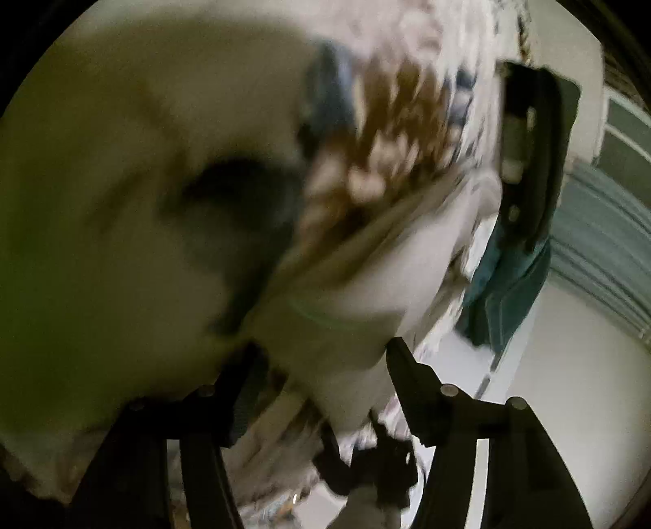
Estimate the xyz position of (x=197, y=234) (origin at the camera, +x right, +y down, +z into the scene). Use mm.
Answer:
(-39, -13, 68)

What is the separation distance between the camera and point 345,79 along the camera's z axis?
0.07 meters

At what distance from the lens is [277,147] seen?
0.07m

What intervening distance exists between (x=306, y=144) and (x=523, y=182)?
1.233ft

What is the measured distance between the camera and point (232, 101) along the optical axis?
53mm

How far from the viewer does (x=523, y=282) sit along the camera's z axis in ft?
2.58

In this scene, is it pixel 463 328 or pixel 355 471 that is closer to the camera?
pixel 355 471

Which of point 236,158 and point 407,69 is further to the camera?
point 407,69

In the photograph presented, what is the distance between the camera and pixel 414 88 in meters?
0.10

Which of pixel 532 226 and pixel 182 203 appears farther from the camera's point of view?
pixel 532 226

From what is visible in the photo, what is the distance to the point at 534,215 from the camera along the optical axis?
272 mm

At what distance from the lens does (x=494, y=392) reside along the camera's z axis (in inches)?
36.39

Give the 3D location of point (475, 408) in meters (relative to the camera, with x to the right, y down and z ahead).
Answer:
(0.052, 0.046, 0.067)

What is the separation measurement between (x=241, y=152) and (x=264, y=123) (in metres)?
0.01

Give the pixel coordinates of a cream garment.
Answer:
(134, 171)

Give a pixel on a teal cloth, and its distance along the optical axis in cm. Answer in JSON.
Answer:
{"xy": [505, 285], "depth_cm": 78.1}

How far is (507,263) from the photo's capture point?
713mm

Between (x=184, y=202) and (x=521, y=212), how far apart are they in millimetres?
437
